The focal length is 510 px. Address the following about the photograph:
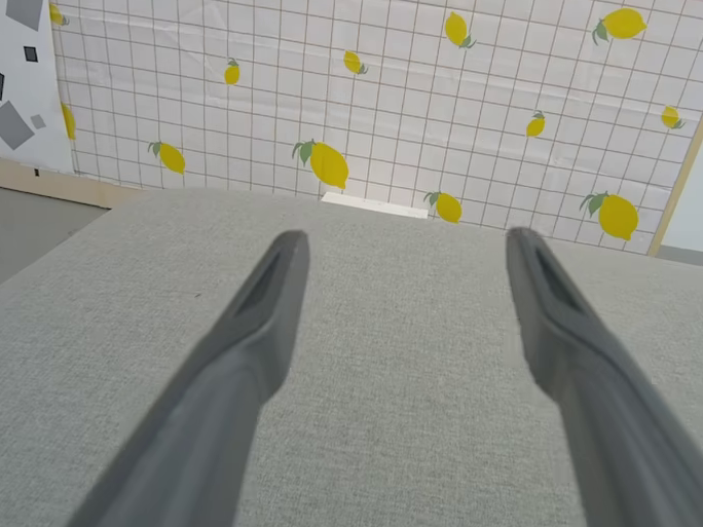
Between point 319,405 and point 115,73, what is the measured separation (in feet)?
3.176

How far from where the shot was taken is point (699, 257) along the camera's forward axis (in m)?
1.128

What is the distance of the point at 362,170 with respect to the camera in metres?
1.017

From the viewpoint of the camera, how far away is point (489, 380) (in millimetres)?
314

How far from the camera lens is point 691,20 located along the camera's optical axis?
765 mm

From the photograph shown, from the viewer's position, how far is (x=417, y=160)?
984mm

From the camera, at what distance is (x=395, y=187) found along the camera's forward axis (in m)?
1.023

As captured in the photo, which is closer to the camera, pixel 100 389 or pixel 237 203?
pixel 100 389

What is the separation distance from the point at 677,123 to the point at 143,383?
959 millimetres

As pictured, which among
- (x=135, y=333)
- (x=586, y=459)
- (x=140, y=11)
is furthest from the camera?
(x=140, y=11)

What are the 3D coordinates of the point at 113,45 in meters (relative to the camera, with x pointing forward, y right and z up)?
(0.979, -0.471, 0.433)

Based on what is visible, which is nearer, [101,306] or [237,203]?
[101,306]

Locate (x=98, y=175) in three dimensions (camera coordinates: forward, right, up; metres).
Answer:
(1.143, -0.566, 0.201)

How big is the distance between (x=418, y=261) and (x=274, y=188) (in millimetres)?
690

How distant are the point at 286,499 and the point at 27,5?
3.704 ft

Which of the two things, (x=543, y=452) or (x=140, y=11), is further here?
(x=140, y=11)

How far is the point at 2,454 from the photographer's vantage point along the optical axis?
0.267m

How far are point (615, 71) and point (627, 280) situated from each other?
58.3 centimetres

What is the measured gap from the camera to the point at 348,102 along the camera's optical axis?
949 millimetres

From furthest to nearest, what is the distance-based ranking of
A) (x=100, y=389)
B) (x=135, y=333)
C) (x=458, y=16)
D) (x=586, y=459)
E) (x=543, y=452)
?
(x=458, y=16) → (x=135, y=333) → (x=100, y=389) → (x=543, y=452) → (x=586, y=459)

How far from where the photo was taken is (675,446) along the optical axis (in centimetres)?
6.3

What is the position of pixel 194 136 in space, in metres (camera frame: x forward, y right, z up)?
(1.049, -0.326, 0.269)
